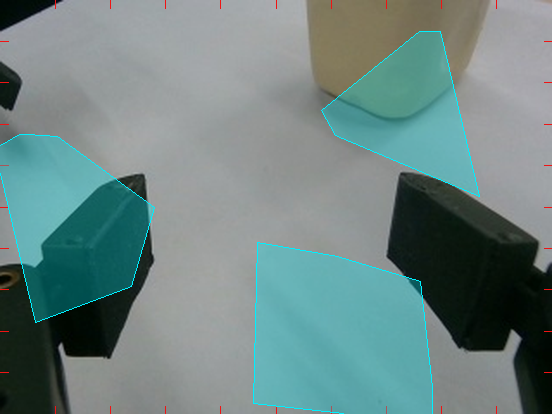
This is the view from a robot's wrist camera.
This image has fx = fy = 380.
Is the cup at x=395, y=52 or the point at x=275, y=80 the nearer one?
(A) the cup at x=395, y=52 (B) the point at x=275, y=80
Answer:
A
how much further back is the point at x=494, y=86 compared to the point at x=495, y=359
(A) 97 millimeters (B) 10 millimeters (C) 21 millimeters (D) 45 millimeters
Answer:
A
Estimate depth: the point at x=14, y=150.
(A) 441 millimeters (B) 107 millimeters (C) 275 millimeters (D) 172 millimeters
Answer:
C
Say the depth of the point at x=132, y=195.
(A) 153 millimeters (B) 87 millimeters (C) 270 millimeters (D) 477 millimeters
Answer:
B
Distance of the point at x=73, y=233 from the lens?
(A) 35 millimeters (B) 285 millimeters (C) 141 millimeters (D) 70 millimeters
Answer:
D
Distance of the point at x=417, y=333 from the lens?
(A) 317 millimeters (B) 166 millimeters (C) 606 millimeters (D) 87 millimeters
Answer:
B
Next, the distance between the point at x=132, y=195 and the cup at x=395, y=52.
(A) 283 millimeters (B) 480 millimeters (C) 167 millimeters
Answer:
C
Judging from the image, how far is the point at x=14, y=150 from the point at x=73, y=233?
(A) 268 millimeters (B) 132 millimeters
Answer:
A
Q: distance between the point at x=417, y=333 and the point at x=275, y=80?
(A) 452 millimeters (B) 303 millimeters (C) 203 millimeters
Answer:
C
